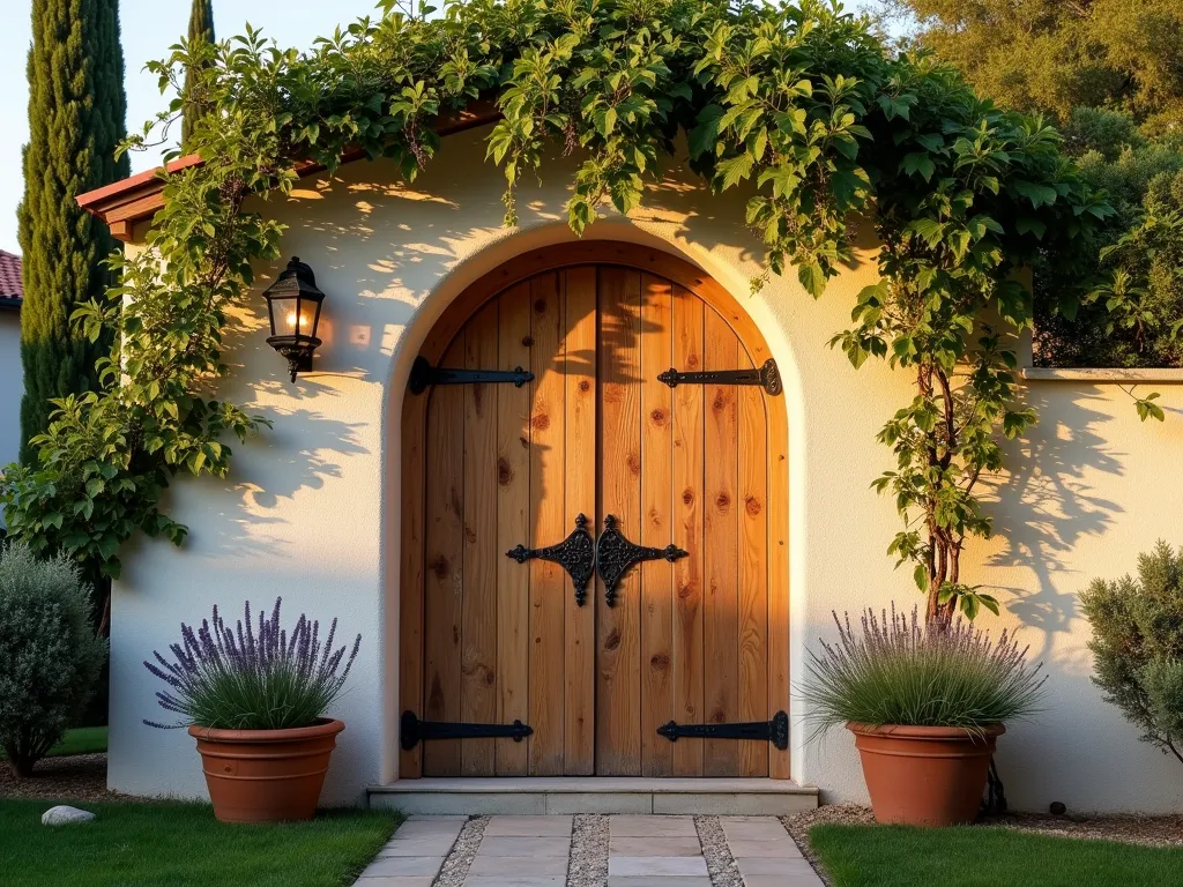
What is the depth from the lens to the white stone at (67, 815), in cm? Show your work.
Edge pixels: (40, 819), (93, 813)
True span across the line of sight: about 19.9 cm
Span in pixels = sqrt((93 - 40)^2 + (819 - 813)^2) = 53 px
Focal length: about 1180 px
Distance = focal length * true span / span in pixels = 1180 * 19.9 / 53 = 443.1 cm
